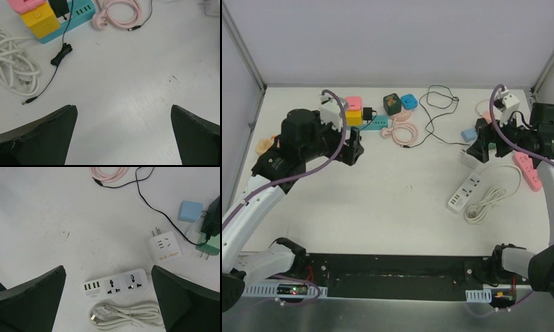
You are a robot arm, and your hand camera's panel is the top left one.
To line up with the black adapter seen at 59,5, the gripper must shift left.
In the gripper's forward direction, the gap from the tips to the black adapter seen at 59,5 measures 28.1 centimetres.
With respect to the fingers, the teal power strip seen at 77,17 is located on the left.
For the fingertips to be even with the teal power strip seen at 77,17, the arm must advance 29.1 centimetres.
